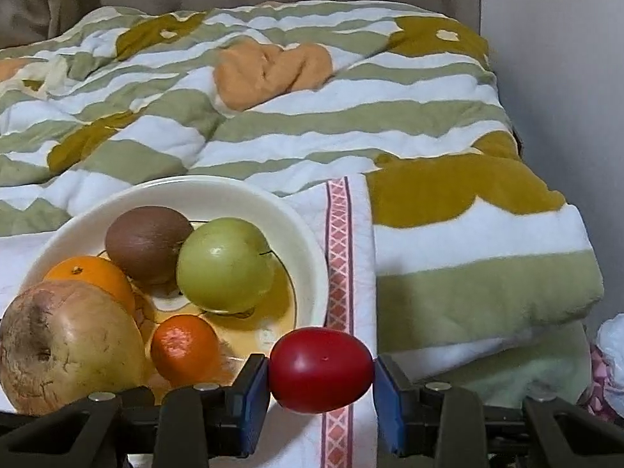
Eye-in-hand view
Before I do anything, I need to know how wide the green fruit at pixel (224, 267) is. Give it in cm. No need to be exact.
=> ~5 centimeters.
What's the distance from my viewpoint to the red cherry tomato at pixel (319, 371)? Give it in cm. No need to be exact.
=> ~13 centimeters.
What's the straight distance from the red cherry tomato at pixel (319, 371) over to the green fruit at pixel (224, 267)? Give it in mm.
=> ~126 millimeters.
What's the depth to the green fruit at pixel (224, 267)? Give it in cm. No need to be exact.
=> ~24 centimeters.
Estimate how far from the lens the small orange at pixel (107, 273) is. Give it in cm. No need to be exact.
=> ~25 centimeters.
